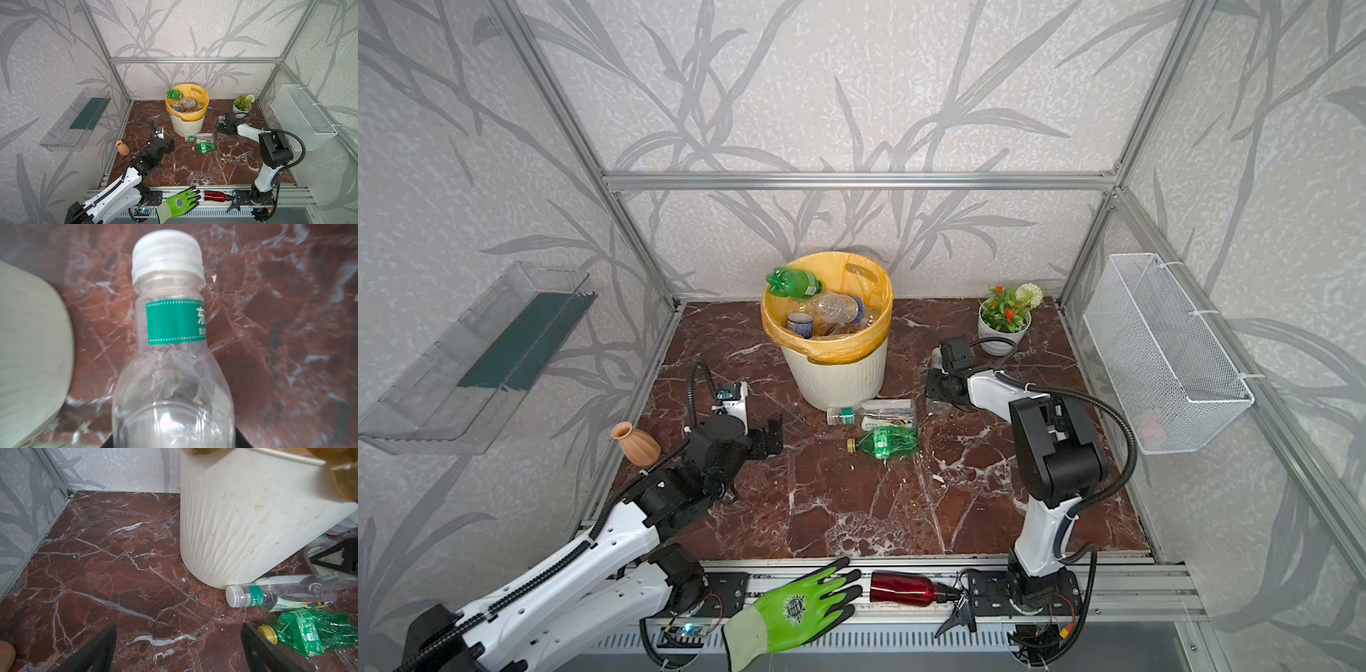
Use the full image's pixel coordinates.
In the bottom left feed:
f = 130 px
Lining my fingers up with the crushed green bottle located at <313, 628> takes a sideways move of 0.243 m to the right.
Projected onto the approach axis, the distance from the fingertips to the crushed green bottle located at <313, 628> comes to 0.083 m.
